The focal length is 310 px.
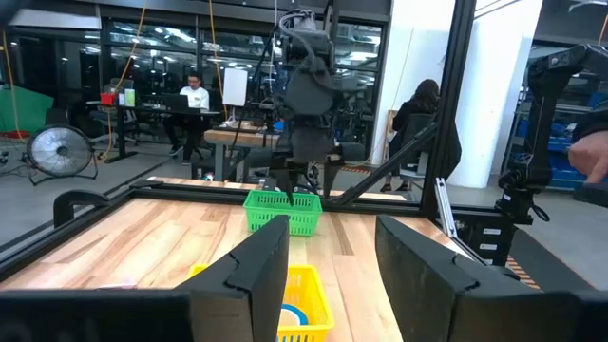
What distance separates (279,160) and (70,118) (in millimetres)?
5314

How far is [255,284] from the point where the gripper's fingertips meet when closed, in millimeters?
53

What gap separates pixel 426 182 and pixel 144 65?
191.33 inches

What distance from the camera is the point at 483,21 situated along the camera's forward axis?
11.830 feet

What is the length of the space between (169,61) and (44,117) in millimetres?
1947

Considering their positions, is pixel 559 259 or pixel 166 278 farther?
pixel 559 259

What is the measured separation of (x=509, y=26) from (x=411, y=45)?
122.9cm

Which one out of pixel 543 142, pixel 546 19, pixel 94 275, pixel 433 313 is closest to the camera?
pixel 433 313

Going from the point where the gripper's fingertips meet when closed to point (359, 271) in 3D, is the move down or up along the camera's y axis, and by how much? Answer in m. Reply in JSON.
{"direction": "down", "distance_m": 0.142}

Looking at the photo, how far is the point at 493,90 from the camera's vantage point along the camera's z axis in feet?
11.993

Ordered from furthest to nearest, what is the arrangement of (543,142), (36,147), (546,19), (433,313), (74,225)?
(546,19) → (36,147) → (543,142) → (74,225) → (433,313)

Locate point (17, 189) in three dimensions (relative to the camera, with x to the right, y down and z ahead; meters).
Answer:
(-2.835, 0.152, 2.990)

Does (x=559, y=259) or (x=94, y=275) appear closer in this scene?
(x=94, y=275)

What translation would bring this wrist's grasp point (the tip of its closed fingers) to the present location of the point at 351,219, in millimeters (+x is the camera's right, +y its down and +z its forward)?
(97, 89, 616)

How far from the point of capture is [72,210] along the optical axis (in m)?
0.595

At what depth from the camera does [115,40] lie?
14.670 ft

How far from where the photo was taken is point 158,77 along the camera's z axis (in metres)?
4.518

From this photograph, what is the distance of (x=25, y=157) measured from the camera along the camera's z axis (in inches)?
142.05

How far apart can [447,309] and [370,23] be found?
16.748ft

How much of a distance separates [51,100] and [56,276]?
5407mm

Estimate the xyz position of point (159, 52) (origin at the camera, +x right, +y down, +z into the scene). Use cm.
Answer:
(-216.7, -178.7, 449.9)

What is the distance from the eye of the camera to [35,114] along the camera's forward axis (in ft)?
14.095

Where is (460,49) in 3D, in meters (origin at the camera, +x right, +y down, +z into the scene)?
(0.351, -0.283, 0.695)

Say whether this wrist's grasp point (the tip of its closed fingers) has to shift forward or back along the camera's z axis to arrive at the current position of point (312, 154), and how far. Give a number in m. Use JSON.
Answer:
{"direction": "forward", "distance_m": 0.332}

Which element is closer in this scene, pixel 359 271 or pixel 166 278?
pixel 166 278

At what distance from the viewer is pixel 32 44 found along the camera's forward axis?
444.3 cm

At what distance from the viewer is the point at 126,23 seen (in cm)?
446.5
